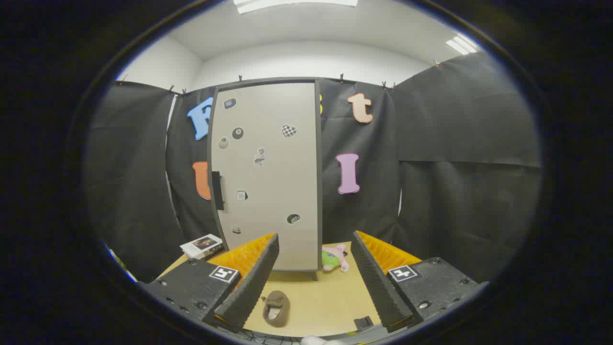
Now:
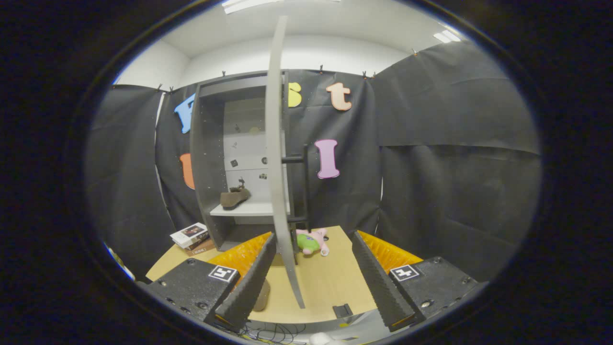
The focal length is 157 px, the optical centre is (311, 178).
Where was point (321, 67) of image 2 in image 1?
[341, 76]
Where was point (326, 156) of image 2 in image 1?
[347, 171]
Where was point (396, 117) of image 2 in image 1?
[418, 131]
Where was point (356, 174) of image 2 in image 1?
[376, 190]
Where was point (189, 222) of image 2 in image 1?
[201, 233]
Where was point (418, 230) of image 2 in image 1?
[434, 246]
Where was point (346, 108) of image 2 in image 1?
[368, 121]
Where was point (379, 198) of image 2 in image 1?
[396, 213]
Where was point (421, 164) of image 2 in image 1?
[442, 180]
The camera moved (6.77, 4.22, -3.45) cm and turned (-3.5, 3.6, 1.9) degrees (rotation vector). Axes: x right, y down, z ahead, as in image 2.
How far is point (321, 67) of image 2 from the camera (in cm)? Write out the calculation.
Same point in image 1: (341, 76)
Lens distortion: too large to triangulate
Estimated depth: about 95.3 cm
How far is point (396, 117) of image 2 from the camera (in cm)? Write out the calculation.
Same point in image 1: (418, 131)
Lens distortion: too large to triangulate
Estimated depth: about 87.8 cm
